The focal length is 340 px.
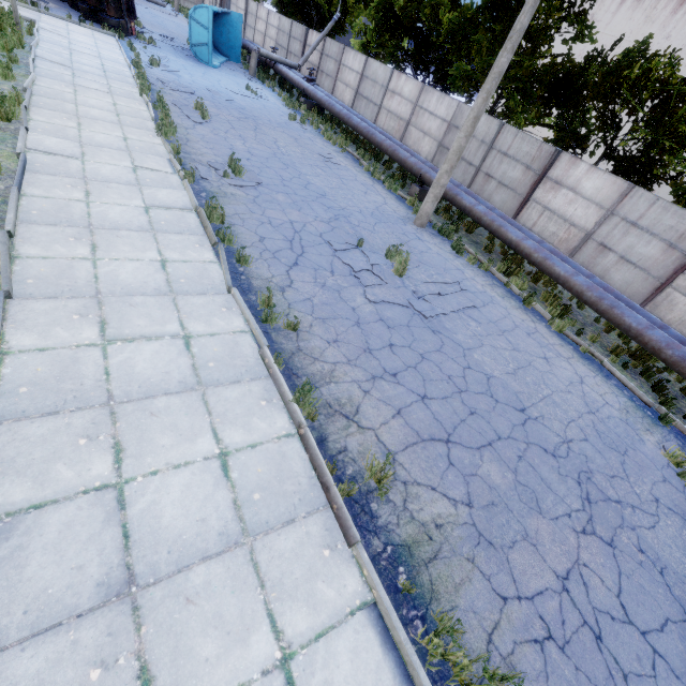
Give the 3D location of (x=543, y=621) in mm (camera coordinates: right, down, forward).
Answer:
(2282, 3158, 3895)

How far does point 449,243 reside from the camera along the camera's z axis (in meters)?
12.4

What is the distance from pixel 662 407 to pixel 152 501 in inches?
431

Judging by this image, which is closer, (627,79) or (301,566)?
(301,566)

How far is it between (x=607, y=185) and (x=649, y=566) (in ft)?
39.4

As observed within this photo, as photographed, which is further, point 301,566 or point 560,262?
point 560,262

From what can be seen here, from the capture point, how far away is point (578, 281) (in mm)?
10242

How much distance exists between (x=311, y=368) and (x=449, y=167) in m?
9.31

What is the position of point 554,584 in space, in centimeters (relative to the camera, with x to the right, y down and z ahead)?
(263, 300, 426)

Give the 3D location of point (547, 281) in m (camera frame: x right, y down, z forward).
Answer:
(7.42, -2.24, 12.46)

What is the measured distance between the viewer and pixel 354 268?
8.30m

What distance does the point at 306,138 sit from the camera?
1642cm

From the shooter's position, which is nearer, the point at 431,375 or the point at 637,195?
the point at 431,375

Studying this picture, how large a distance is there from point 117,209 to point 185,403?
4.99 metres

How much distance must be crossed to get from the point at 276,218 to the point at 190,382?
19.4 ft

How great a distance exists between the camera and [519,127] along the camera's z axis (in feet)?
57.9

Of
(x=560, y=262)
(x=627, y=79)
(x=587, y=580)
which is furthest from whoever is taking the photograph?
(x=627, y=79)

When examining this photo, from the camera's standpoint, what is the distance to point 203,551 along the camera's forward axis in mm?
3281

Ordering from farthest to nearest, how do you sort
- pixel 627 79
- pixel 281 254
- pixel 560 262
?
pixel 627 79, pixel 560 262, pixel 281 254

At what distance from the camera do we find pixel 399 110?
1920 centimetres

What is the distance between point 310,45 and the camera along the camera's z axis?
25672 millimetres

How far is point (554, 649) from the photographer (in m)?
3.72

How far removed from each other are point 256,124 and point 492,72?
392 inches
